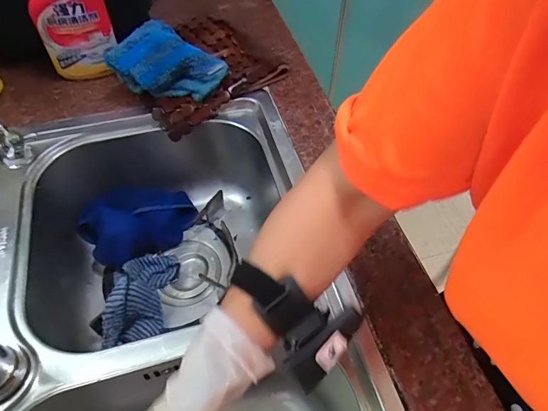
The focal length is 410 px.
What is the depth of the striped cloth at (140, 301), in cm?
56.8
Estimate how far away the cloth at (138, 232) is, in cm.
63.1
